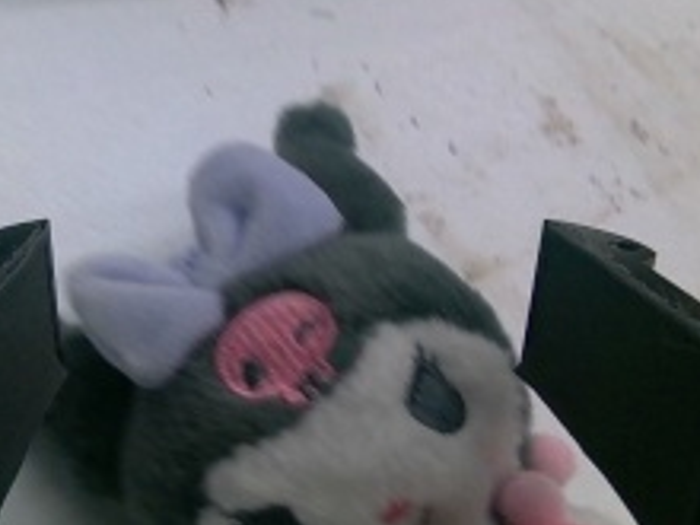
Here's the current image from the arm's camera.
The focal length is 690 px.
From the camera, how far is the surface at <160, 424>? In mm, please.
about 97 mm
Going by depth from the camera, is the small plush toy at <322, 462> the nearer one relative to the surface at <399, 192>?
yes
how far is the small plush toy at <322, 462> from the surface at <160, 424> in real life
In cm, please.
about 2.4 cm
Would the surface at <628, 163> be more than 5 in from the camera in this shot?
yes
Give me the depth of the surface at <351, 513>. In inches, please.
about 3.8 in
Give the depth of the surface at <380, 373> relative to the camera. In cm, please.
about 10.1 cm
